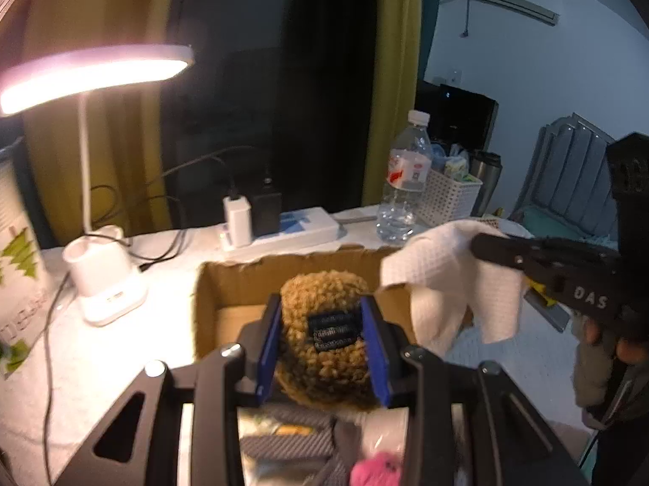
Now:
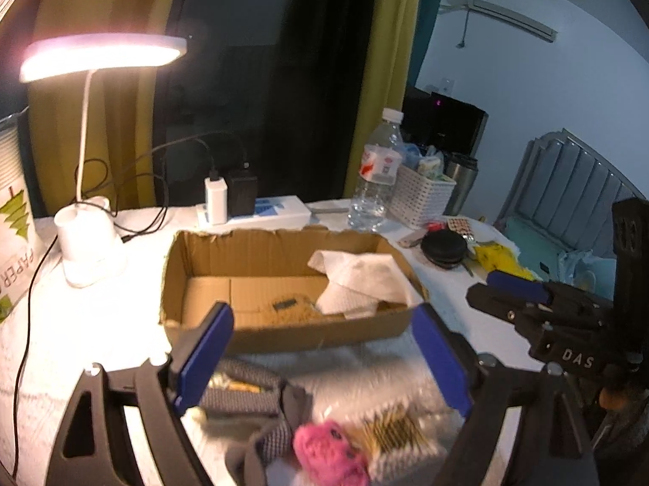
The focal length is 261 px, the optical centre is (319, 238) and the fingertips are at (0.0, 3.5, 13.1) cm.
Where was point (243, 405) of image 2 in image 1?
[295, 450]
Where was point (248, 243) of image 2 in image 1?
[279, 270]
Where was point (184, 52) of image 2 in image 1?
[191, 63]
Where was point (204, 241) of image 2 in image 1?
[232, 271]
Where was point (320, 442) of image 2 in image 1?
[377, 478]
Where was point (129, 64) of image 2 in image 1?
[130, 81]
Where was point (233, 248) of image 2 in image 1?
[263, 276]
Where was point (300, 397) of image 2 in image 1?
[350, 432]
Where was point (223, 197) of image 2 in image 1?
[247, 218]
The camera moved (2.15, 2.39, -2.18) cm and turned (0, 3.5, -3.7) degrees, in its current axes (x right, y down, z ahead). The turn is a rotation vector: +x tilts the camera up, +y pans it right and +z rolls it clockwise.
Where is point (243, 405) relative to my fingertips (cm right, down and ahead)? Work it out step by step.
Match in image 1: (295, 450)
Lens distortion: too large to triangulate
Depth ≈ 15.5 cm
Right of the camera ≈ -5.5 cm
Down from the camera ≈ 12.2 cm
Offset = (right, down, depth) - fingertips = (-5.5, 12.2, 15.5) - (0.0, 3.5, 13.1) = (-5.5, 8.7, 2.4) cm
Is that point where the fingertips would close? no
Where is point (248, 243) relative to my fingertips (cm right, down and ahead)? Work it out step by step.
Match in image 1: (279, 270)
Lens distortion: small
With the camera's turn undone = (279, 270) rotated by (0, -3.5, 3.7) degrees = (261, 267)
Shift in y = 267 - 243 = 24 px
Pixels from centre = 267 - 238 = 29 px
Depth = (focal length × move down - pixels from centre × move ahead) / shift = (261 × 2.39 - 29 × (-2.18)) / 24 = (623.79 - (-63.22)) / 24 = 687.01 / 24 = 28.6 cm
Right of the camera ≈ -8.0 cm
Down from the camera ≈ 0.6 cm
Offset = (right, down, depth) - fingertips = (-8.0, 0.6, 28.6) - (0.0, 3.5, 13.1) = (-8.0, -2.9, 15.5) cm
Is that point where the fingertips would close? no
